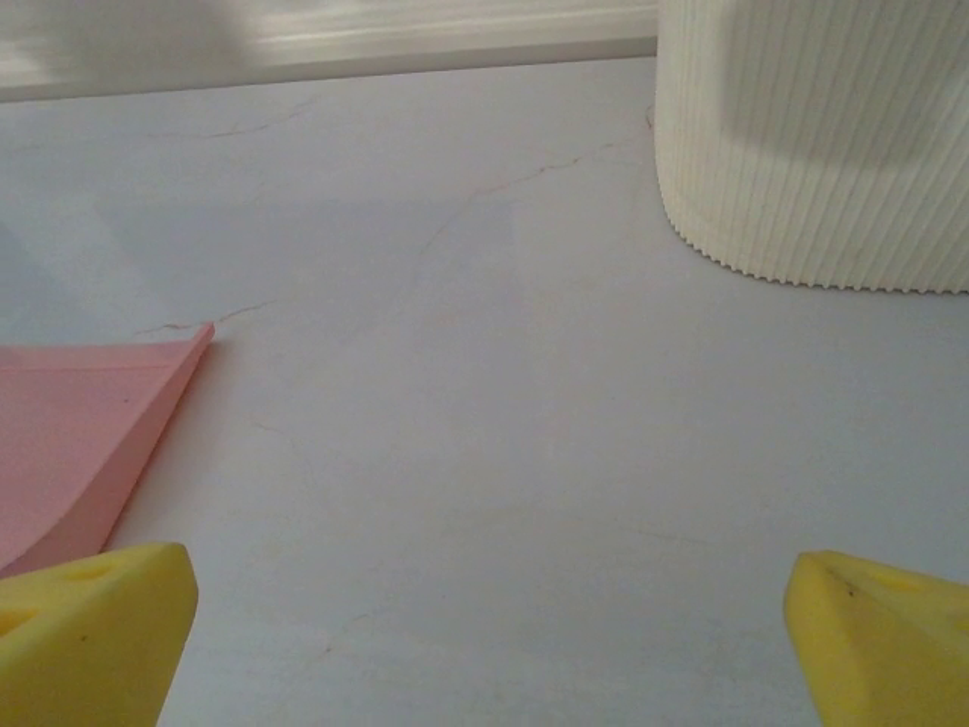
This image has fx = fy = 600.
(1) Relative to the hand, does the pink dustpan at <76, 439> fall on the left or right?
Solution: left
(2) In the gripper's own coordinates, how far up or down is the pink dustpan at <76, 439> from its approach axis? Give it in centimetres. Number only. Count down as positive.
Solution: 5.4
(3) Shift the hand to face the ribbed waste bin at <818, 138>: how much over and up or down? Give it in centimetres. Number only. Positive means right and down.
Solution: (10.1, -5.2)
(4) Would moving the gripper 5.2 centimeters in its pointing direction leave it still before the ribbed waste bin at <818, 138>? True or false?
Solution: true
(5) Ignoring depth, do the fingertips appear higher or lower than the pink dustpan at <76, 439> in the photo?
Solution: lower
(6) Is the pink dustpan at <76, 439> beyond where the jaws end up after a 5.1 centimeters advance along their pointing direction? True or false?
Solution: true
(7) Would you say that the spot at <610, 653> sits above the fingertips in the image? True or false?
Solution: false
